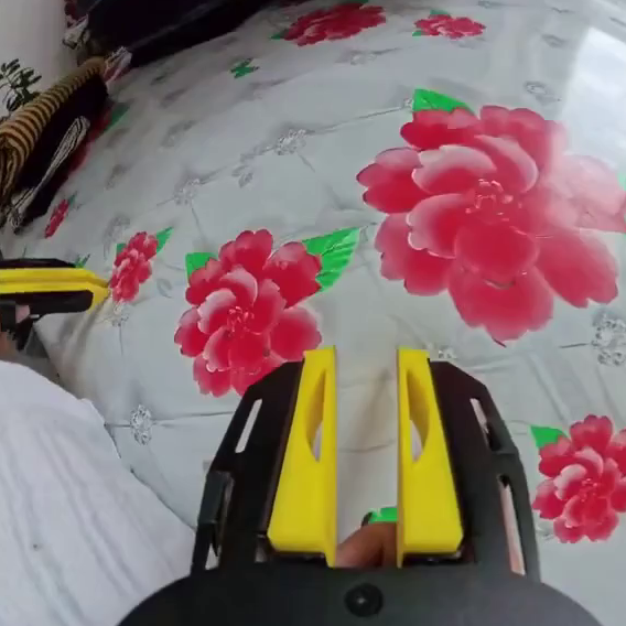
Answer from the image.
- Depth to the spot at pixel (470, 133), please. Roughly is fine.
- Close to 9 inches.
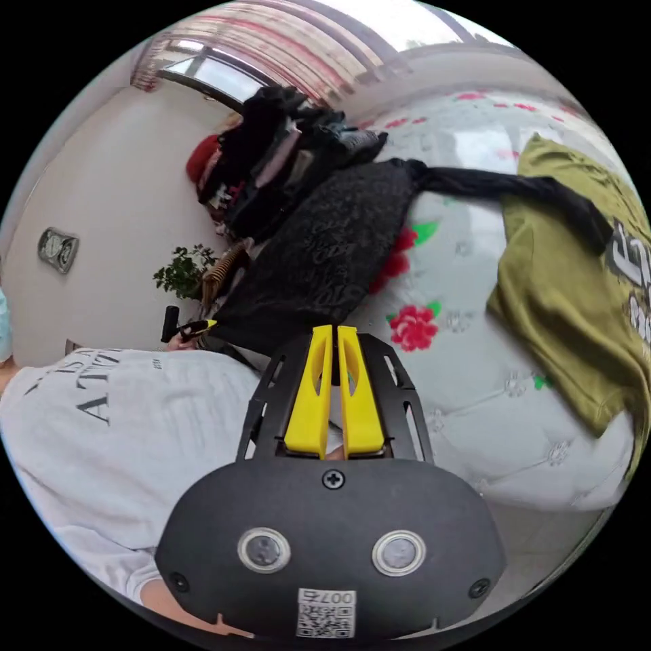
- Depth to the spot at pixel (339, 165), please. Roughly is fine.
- Close to 21 inches.
